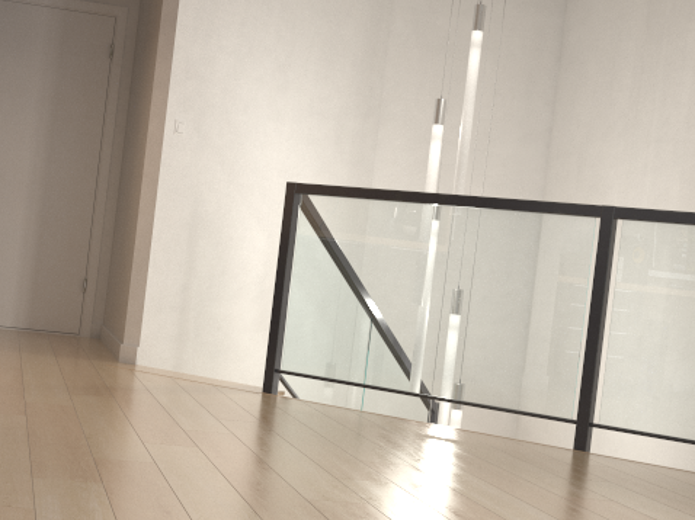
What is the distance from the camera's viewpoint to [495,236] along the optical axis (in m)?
5.55

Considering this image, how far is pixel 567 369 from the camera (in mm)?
5355

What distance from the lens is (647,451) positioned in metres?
7.19

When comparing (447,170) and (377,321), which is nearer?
(377,321)

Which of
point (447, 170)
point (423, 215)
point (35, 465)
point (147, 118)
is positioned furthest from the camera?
point (447, 170)

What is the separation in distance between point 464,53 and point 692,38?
1.92m

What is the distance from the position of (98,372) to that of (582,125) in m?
3.91

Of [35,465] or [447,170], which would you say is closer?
[35,465]

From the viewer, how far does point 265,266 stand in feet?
25.1

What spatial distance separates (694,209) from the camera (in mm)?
7017

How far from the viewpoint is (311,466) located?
13.1 ft

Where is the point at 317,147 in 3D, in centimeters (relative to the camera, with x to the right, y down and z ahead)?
(-19, -70, 802)

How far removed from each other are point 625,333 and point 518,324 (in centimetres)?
46

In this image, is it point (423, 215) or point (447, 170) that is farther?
point (447, 170)

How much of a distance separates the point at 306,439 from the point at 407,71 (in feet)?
14.9

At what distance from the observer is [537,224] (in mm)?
5464

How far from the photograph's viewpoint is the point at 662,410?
515 cm

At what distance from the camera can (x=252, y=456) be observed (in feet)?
13.3

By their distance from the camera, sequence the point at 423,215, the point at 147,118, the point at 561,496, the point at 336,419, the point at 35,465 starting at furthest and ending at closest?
1. the point at 147,118
2. the point at 423,215
3. the point at 336,419
4. the point at 561,496
5. the point at 35,465

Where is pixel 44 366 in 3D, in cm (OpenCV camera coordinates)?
(-144, 51, 603)

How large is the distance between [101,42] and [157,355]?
7.85ft

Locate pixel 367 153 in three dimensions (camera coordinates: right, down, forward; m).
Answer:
(0.13, -0.71, 8.56)

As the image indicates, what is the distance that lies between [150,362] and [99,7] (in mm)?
2609
